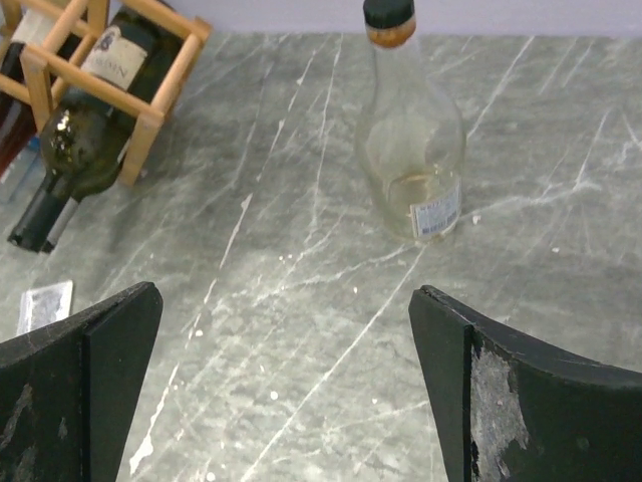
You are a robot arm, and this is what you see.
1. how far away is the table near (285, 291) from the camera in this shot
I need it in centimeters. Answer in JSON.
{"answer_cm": 46.7}
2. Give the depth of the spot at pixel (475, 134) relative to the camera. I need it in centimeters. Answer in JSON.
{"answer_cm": 48.8}
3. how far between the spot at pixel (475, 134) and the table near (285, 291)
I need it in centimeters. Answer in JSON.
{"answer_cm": 27.2}
